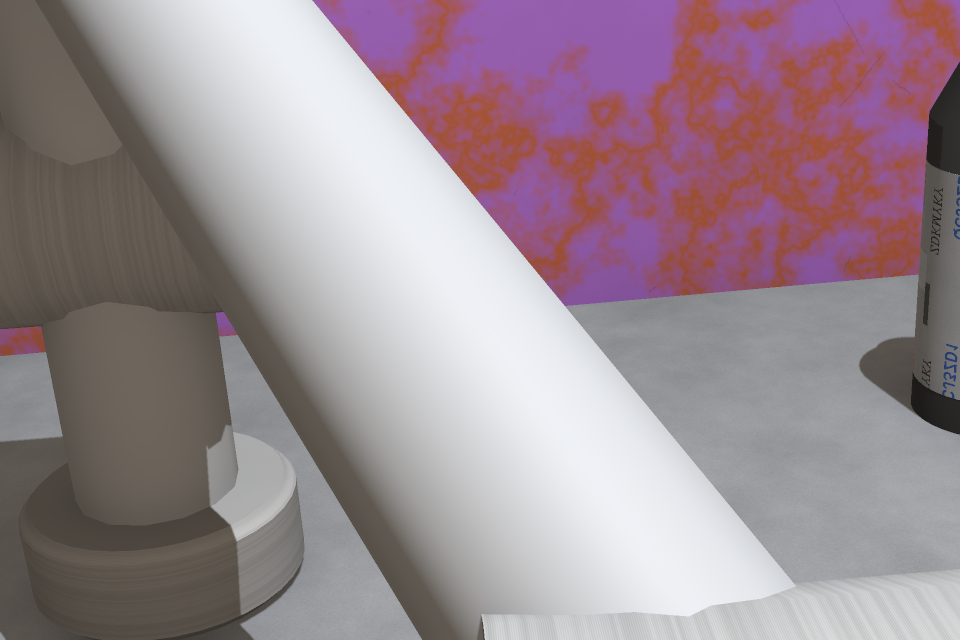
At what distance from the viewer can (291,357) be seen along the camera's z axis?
241 millimetres

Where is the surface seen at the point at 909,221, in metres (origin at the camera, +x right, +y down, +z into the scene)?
(0.223, -0.051, 0.691)

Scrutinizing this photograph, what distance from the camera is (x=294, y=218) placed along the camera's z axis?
246 mm

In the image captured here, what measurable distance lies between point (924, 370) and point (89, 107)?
13.46 inches

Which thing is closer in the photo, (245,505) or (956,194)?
(245,505)

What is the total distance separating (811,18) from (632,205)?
0.410ft

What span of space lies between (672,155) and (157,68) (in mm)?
422

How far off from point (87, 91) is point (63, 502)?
148 mm

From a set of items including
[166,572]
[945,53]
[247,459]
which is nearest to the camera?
[166,572]

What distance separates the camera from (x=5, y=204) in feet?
1.27

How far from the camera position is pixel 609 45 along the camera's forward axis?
64.4cm

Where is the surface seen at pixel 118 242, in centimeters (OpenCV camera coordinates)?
(-10.6, -2.3, 39.1)

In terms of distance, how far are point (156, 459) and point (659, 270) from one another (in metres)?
0.33

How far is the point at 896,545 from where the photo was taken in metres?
0.46

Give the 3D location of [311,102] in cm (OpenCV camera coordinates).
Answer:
(-3.3, -4.3, 26.2)

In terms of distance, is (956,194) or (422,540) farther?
(956,194)

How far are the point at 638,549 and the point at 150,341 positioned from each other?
0.831 ft

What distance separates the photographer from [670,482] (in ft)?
0.68

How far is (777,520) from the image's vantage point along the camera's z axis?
481 mm

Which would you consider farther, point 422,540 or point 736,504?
point 736,504

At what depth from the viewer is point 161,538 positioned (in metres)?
0.43

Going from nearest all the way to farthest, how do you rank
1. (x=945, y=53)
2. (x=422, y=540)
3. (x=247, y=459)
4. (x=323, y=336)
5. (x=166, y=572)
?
(x=422, y=540) < (x=323, y=336) < (x=166, y=572) < (x=247, y=459) < (x=945, y=53)

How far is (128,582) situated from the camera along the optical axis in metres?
0.42
